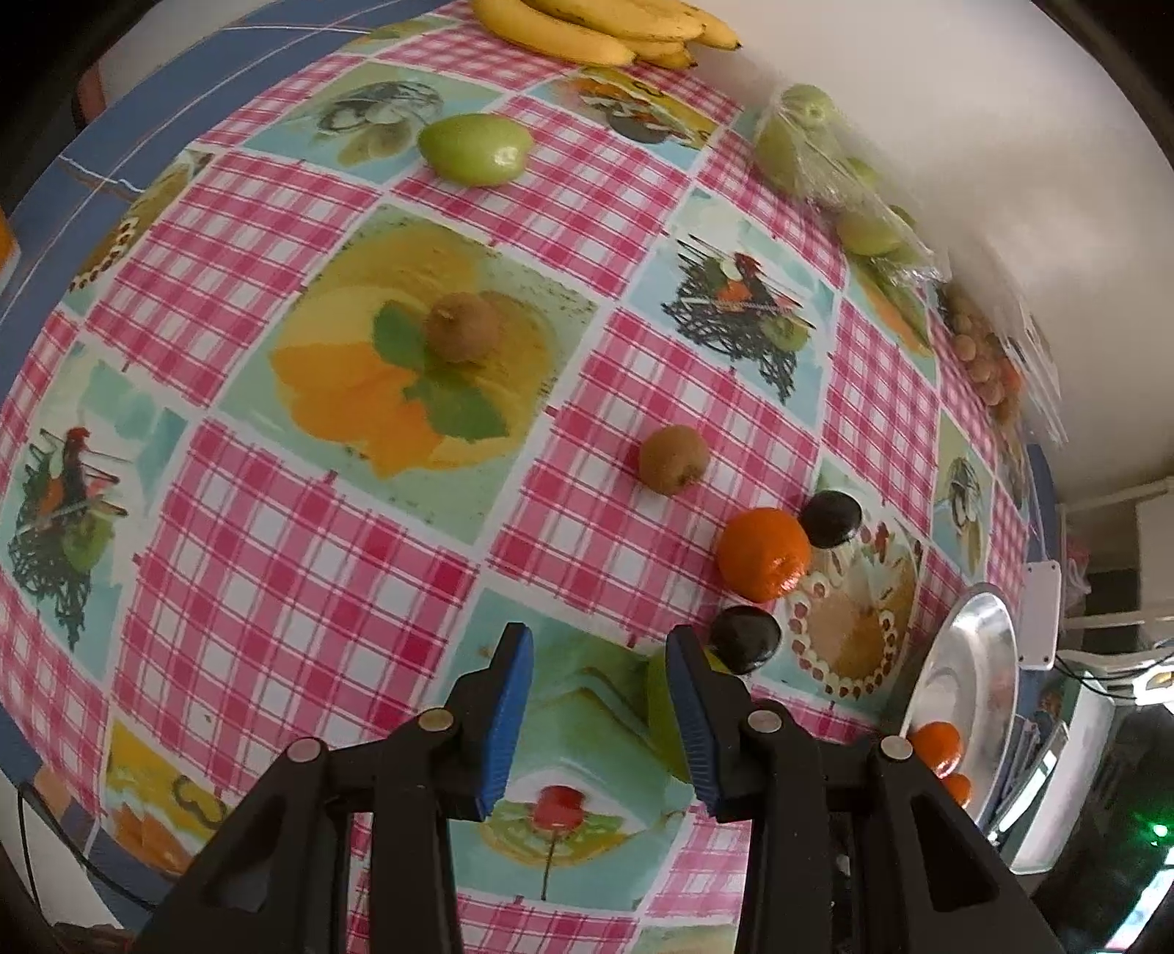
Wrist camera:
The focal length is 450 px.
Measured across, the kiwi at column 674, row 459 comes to 27 mm.
